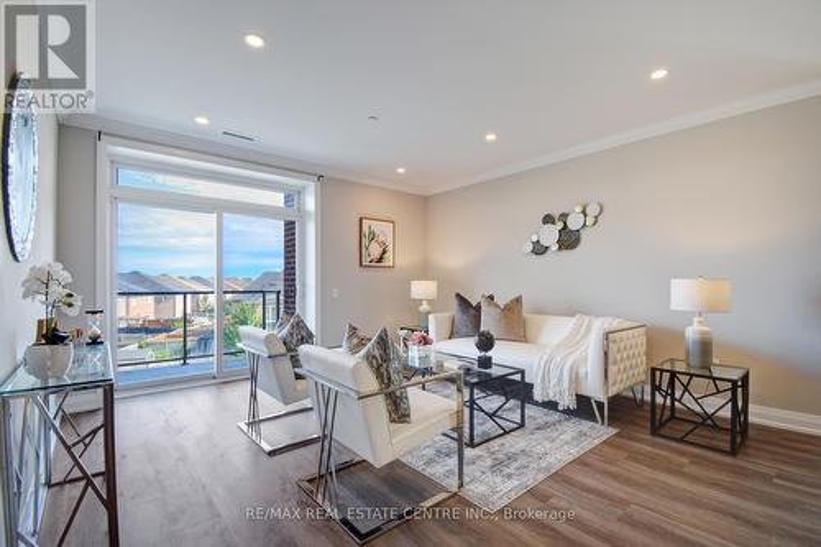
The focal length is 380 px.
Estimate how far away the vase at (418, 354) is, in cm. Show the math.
Edge pixels: (407, 356), (433, 356)
Physical size ~ 21.1 cm
Size in pixels = 433 - 407 = 26 px
Depth = focal length * physical size / size in pixels = 380 * 21.1 / 26 = 308.4 cm
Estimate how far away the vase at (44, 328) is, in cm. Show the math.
Edge pixels: (43, 317), (43, 343)
Physical size ~ 11.6 cm
Size in pixels = 343 - 317 = 26 px
Depth = focal length * physical size / size in pixels = 380 * 11.6 / 26 = 169.5 cm
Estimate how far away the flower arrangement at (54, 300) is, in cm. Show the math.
Edge pixels: (38, 264), (64, 343)
Physical size ~ 39.5 cm
Size in pixels = sqrt((64 - 38)**2 + (343 - 264)**2) = 83 px
Depth = focal length * physical size / size in pixels = 380 * 39.5 / 83 = 180.8 cm
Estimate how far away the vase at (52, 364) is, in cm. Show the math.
Edge pixels: (24, 360), (72, 360)
Physical size ~ 21.1 cm
Size in pixels = 72 - 24 = 48 px
Depth = focal length * physical size / size in pixels = 380 * 21.1 / 48 = 167.0 cm
